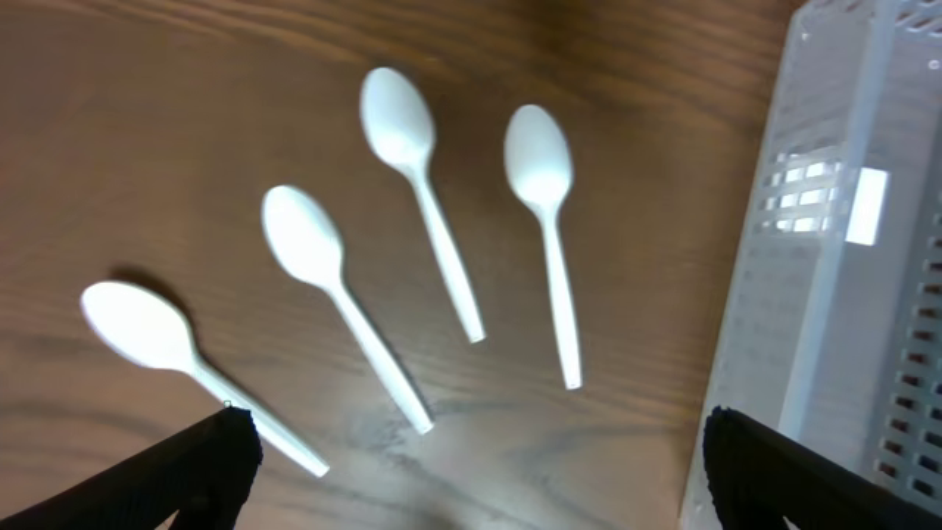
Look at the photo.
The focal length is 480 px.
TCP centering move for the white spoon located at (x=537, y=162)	right by 1.5 inches / up by 0.2 inches
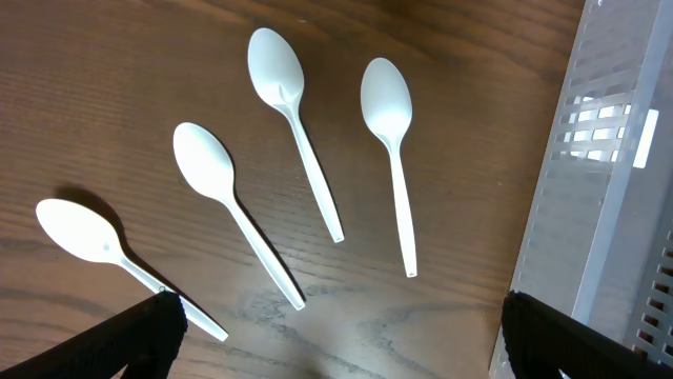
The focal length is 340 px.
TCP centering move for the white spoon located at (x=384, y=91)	right by 1.3 inches / up by 1.1 inches
